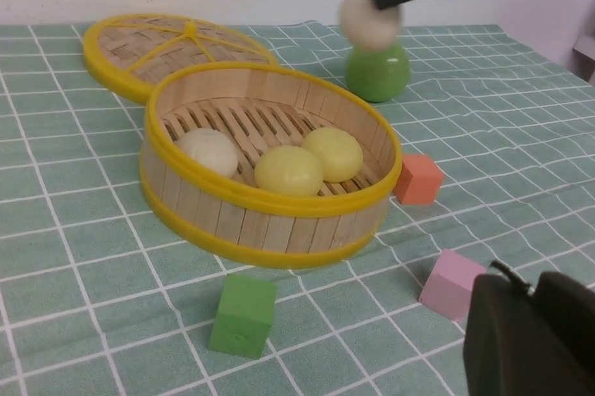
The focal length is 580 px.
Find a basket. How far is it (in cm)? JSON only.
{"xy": [262, 103], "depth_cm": 60.3}
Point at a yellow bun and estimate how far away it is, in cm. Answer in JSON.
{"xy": [288, 168], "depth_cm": 45.1}
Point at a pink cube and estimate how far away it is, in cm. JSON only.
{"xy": [449, 287], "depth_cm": 42.7}
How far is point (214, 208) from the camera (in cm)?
42.2
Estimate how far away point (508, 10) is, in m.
1.176
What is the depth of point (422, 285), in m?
0.470
